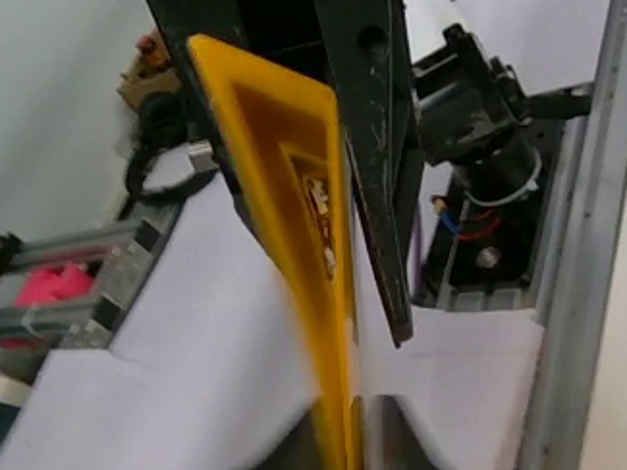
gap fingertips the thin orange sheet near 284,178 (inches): 2.2
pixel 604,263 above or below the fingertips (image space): above
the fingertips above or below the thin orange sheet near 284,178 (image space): below
